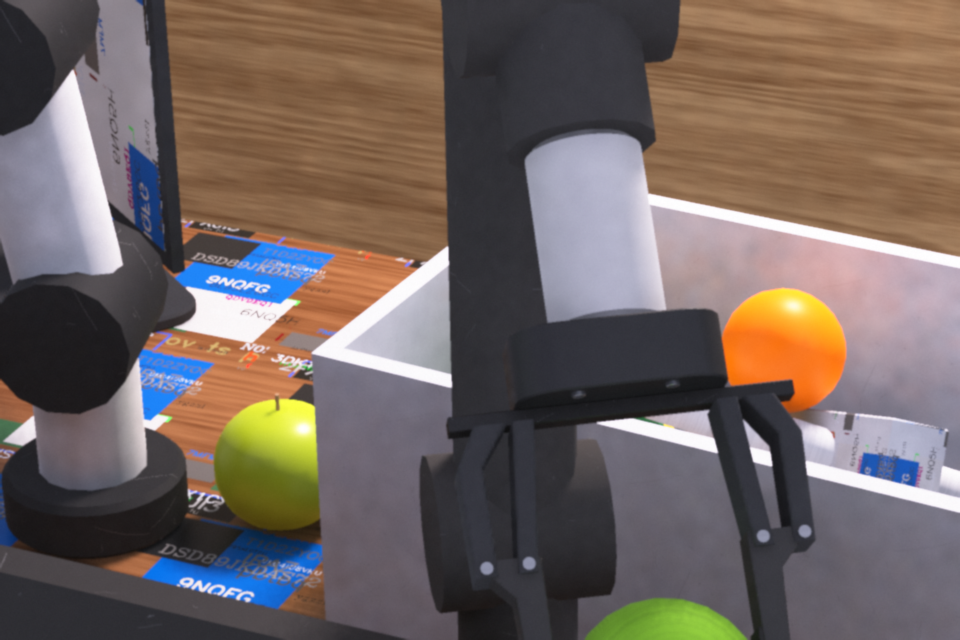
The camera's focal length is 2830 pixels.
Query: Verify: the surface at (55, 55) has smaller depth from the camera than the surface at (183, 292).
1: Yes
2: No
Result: 1
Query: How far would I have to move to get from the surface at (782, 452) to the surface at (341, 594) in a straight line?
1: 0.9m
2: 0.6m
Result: 2
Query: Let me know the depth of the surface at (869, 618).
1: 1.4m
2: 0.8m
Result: 1
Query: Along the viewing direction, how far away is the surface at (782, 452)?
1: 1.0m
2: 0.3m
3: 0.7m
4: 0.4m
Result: 1
